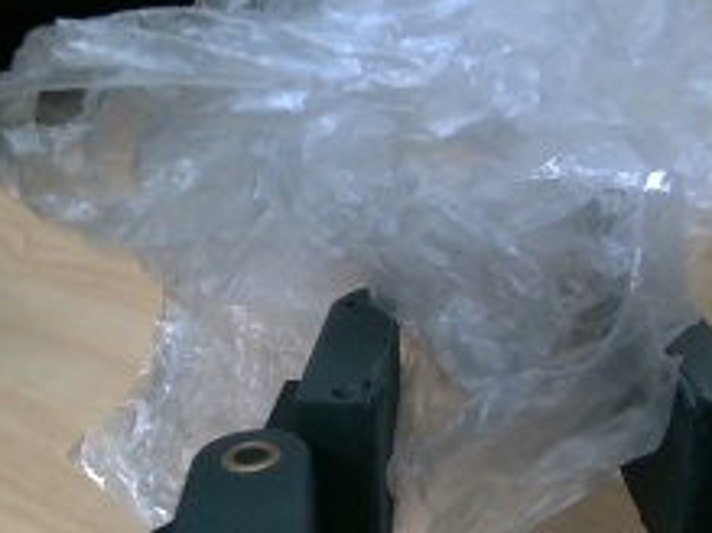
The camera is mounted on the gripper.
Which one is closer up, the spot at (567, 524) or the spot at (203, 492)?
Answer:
spot at (203, 492)
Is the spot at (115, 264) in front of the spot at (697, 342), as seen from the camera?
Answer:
no
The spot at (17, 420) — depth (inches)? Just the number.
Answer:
12.3
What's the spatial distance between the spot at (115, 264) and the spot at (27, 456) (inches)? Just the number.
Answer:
4.8
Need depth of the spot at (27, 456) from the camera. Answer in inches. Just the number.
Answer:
11.6
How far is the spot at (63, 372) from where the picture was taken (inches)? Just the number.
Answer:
13.1
